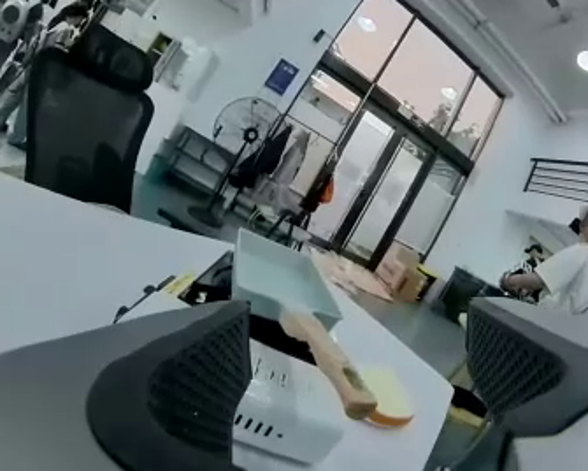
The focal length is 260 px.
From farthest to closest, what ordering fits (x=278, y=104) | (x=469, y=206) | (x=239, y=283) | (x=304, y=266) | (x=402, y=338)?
(x=469, y=206) → (x=278, y=104) → (x=402, y=338) → (x=304, y=266) → (x=239, y=283)

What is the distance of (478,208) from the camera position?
4.282 meters

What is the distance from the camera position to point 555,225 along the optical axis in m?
3.470

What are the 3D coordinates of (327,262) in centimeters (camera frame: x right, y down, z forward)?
(47.3, 40.2, 390.2)

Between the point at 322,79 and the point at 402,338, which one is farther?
the point at 322,79

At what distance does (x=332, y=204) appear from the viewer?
423.7cm

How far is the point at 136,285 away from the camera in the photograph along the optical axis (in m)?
0.447

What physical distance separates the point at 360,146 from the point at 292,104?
1.303 metres

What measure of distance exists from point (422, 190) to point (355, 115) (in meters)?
1.854

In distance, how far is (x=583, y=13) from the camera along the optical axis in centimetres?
161.2

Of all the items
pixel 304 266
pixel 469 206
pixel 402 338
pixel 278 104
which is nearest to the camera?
pixel 304 266

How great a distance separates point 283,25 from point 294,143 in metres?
1.745

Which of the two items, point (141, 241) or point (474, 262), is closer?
point (141, 241)

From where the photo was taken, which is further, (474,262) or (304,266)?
(474,262)

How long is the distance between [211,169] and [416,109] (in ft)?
11.431

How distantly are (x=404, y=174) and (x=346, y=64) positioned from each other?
2133 millimetres

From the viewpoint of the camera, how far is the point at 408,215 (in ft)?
14.509

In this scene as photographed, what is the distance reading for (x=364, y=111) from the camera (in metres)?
3.800

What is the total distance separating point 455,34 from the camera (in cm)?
322.0

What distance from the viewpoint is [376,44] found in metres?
3.442

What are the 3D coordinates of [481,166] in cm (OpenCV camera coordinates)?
(351.7, -118.7, 403.7)

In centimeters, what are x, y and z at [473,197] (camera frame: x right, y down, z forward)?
(333.6, -58.5, 420.5)

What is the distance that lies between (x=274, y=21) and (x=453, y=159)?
12.757 ft
